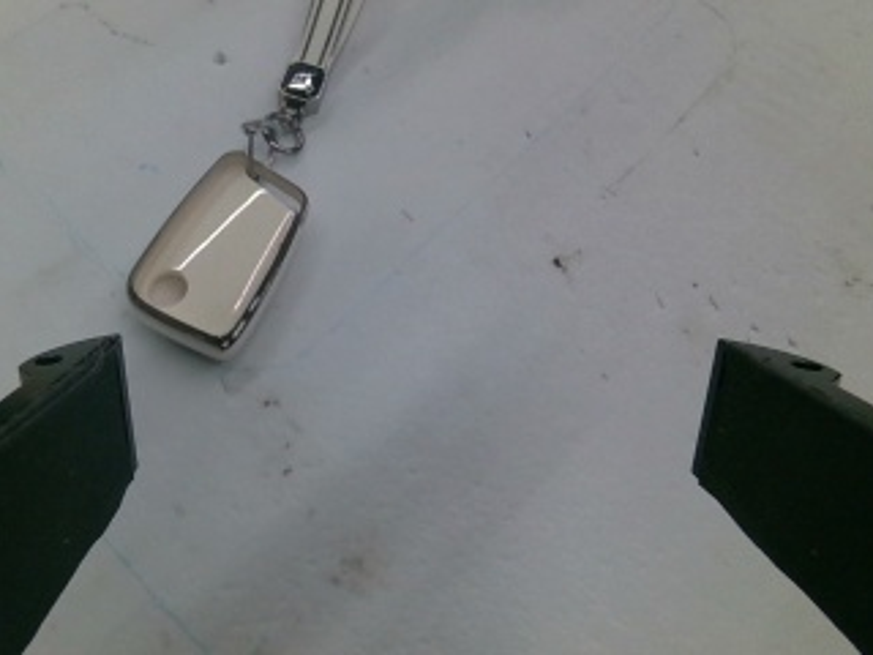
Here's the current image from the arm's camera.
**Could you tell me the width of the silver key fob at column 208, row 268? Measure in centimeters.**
4.1

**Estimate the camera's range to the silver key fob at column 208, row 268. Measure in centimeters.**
19.2

